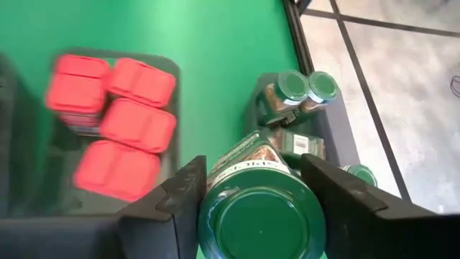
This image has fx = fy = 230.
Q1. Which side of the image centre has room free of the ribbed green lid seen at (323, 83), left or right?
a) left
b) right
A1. a)

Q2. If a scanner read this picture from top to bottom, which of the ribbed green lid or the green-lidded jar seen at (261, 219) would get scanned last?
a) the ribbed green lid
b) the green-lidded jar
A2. b)

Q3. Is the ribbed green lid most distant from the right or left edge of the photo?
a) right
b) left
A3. b)

